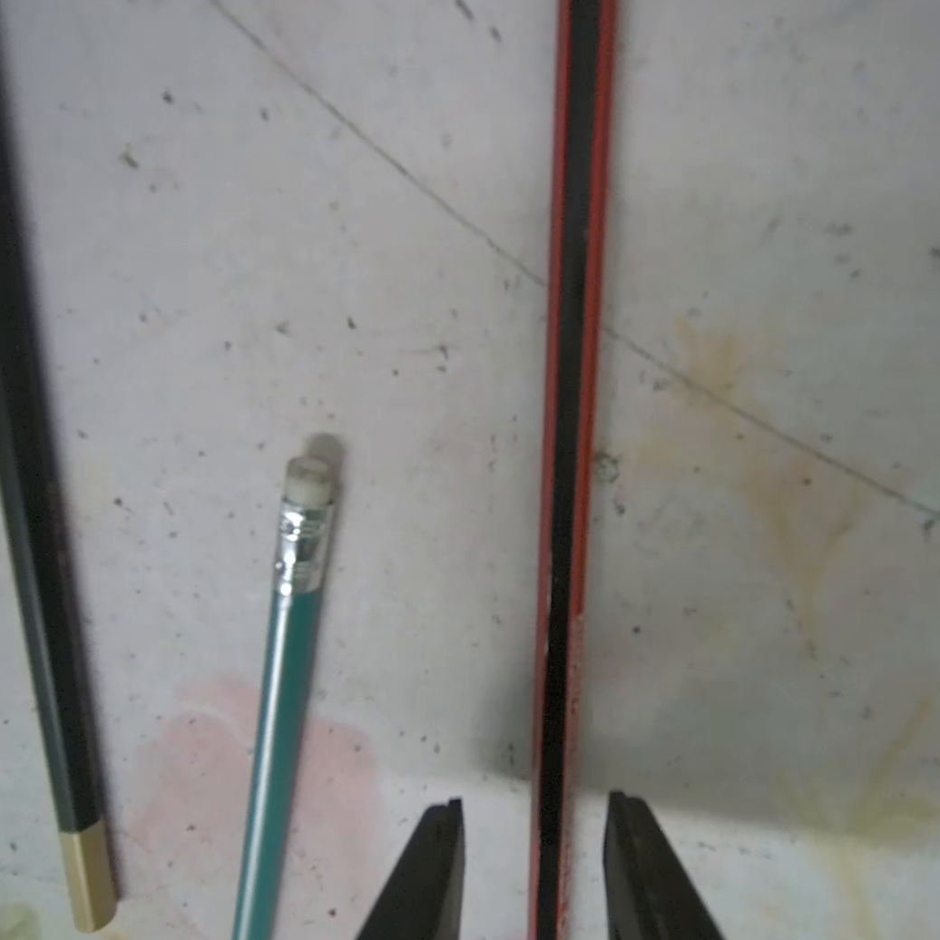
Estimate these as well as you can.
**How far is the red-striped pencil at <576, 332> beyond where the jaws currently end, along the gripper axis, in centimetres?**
Still 2.5 centimetres.

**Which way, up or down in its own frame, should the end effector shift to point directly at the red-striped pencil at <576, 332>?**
It's up.

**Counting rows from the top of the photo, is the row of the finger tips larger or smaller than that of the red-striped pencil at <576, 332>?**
The row number is larger for the finger tips.

